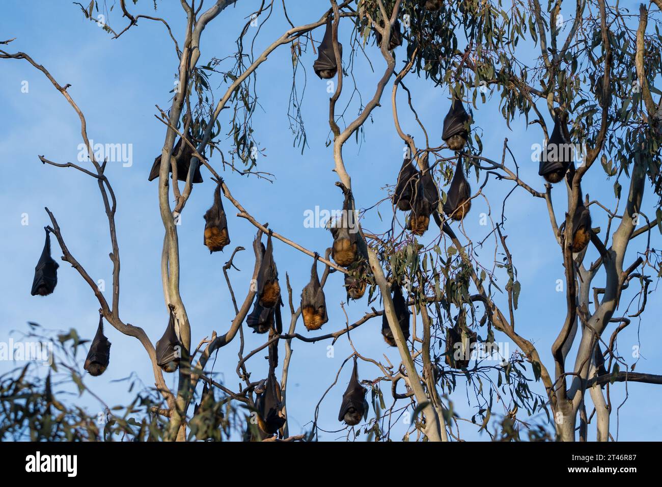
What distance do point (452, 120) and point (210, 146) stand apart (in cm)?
261

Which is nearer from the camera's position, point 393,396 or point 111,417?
point 111,417

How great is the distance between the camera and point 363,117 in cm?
699

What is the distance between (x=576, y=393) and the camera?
7.57 m

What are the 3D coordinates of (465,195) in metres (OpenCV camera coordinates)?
(1.44, -0.51, 8.64)

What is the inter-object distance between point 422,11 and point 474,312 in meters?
3.54

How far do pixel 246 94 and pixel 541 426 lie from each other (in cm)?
638

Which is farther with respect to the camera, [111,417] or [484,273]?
[484,273]

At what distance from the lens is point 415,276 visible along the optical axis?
748 centimetres

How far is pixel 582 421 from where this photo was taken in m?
7.91

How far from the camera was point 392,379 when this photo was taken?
767 cm

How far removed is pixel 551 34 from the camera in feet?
29.2

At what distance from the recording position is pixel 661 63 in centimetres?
848

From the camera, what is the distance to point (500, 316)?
7750 millimetres

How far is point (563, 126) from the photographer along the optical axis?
23.4 ft

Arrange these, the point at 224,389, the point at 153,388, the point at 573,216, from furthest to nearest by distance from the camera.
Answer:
the point at 573,216, the point at 224,389, the point at 153,388

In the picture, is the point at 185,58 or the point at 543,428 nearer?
the point at 543,428

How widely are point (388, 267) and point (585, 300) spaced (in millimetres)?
2699

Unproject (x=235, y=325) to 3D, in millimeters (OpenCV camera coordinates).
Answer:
(-790, 681, 6656)

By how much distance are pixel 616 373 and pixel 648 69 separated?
3297 millimetres

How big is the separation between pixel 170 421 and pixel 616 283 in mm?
4899

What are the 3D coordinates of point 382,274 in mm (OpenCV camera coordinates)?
(436, 263, 6855)

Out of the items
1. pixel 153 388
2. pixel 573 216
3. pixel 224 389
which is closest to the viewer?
pixel 153 388
